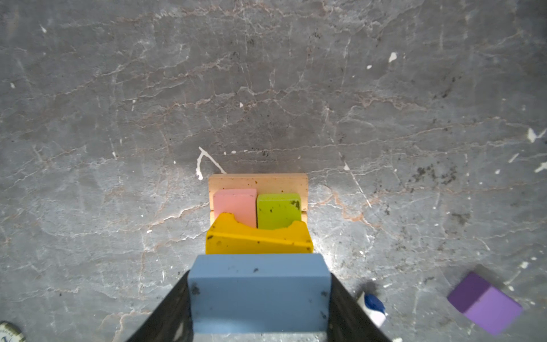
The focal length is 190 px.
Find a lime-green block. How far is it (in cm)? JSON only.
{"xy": [278, 207], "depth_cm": 12.7}
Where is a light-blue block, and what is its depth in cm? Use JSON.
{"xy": [251, 292], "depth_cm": 8.0}
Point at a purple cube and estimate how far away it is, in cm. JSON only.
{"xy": [477, 299], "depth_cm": 14.2}
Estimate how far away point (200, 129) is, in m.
0.153
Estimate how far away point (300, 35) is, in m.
0.136
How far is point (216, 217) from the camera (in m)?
0.132
